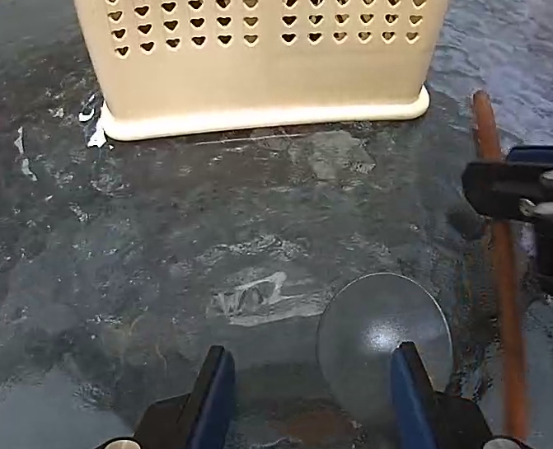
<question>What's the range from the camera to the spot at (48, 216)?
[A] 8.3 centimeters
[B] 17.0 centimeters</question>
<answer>B</answer>
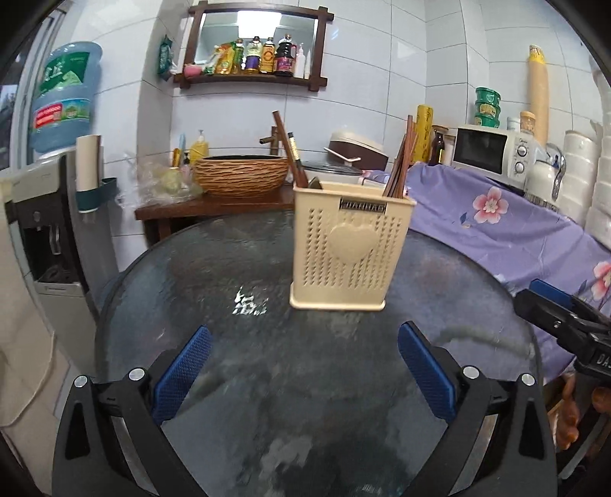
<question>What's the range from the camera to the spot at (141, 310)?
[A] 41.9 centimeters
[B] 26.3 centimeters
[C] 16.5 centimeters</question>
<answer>B</answer>
